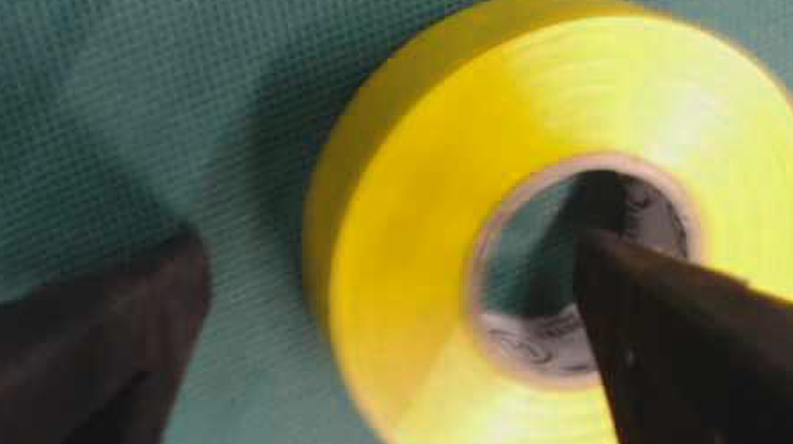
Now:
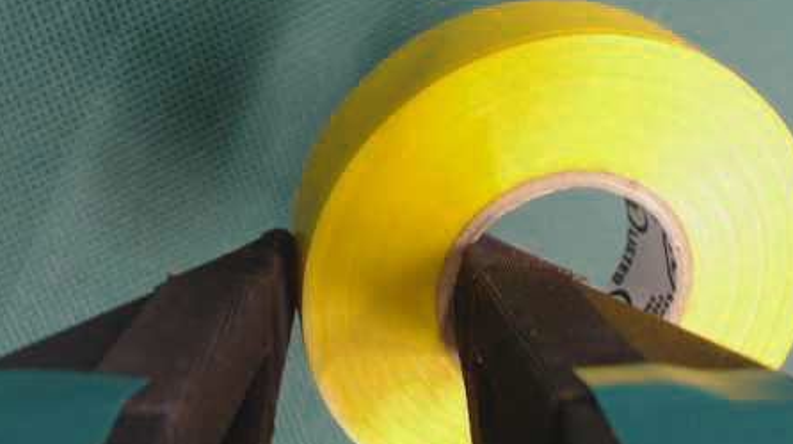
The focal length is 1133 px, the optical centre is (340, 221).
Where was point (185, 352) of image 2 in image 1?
on the gripper
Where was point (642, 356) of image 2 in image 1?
on the gripper
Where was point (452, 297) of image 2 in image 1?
moved
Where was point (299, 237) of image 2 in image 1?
moved
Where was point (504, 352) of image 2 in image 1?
on the gripper
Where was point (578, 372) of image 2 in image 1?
on the gripper
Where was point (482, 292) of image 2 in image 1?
on the gripper
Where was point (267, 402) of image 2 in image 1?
on the gripper
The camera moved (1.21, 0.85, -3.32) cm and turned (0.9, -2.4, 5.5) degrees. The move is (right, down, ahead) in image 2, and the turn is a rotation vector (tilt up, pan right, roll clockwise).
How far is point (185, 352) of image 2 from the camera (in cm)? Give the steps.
Match in image 1: it moves with the camera, so can't triangulate
Depth ≈ 10.1 cm
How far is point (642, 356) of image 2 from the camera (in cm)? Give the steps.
Match in image 1: it moves with the camera, so can't triangulate
Depth ≈ 9.9 cm
